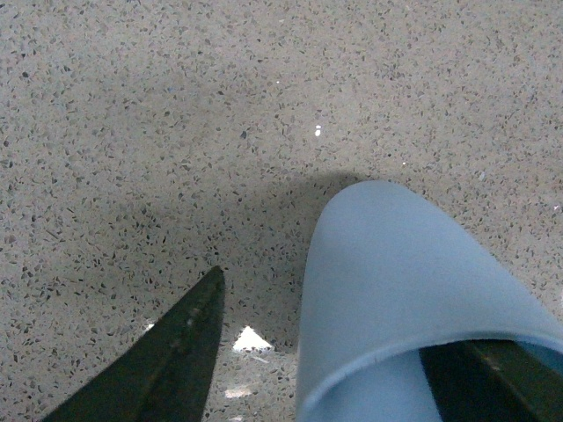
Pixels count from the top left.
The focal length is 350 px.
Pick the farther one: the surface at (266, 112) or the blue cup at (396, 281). The more distant is the surface at (266, 112).
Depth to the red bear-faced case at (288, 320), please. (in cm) I can't see the red bear-faced case here.
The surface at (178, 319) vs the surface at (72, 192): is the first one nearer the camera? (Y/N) Y.
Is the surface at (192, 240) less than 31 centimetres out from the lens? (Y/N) Y.
